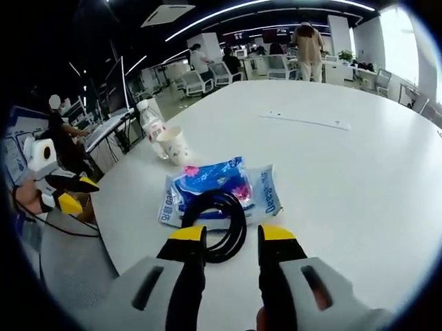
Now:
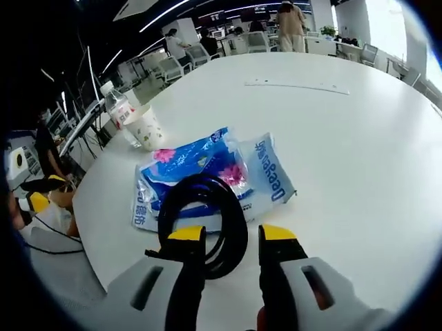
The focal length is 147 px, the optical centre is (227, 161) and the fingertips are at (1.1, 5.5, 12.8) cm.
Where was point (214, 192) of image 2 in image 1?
[227, 202]
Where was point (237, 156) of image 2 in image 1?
[246, 180]
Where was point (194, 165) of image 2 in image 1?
[214, 182]
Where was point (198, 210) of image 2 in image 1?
[214, 214]
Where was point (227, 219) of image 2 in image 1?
[234, 222]
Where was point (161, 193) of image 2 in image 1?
[187, 199]
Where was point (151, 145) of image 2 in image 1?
[179, 161]
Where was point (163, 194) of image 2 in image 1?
[188, 200]
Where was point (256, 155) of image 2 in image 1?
[260, 180]
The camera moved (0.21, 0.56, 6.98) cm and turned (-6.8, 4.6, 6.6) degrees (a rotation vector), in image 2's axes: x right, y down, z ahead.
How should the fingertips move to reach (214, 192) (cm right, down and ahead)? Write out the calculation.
Match in image 1: (227, 202)
Lens distortion: small
Without the rotation = (227, 202) rotated by (6.8, -4.6, -6.6) degrees = (219, 184)
Shift in y = 184 - 192 = -8 px, too small to triangulate
Depth by eye ~ 14.3 cm
Right of the camera = (x - centre x) * depth / focal length = (214 - 227) * 14.3 / 147 = -1.3 cm
Down from the camera = (y - centre y) * depth / focal length = (192 - 161) * 14.3 / 147 = 3.0 cm
Offset = (right, down, depth) - fingertips = (-1.3, 3.0, 14.3) - (1.1, 5.5, 12.8) = (-2.4, -2.5, 1.5) cm
Would the fingertips close on that exact spot? no
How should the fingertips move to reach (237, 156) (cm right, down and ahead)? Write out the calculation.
Match in image 1: (246, 180)
Lens distortion: small
Without the rotation = (246, 180) rotated by (6.8, -4.6, -6.6) degrees = (235, 161)
Shift in y = 161 - 156 = 5 px, too small to triangulate
Depth by eye ~ 16.0 cm
Right of the camera = (x - centre x) * depth / focal length = (237 - 227) * 16.0 / 147 = 1.1 cm
Down from the camera = (y - centre y) * depth / focal length = (156 - 161) * 16.0 / 147 = -0.5 cm
Offset = (right, down, depth) - fingertips = (1.1, -0.5, 16.0) - (1.1, 5.5, 12.8) = (0.0, -6.0, 3.2) cm
Would the fingertips close on that exact spot? no
